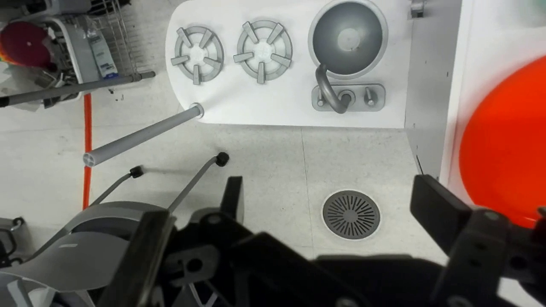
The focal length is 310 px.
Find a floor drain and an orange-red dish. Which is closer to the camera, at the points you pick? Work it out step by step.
Floor drain: pixel (351, 214), depth ≈ 130.3 cm
Orange-red dish: pixel (512, 149), depth ≈ 29.2 cm
Depths: 29.2 < 130.3
Closer: orange-red dish
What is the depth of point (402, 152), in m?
1.162
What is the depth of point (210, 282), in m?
0.115
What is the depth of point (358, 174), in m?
1.247
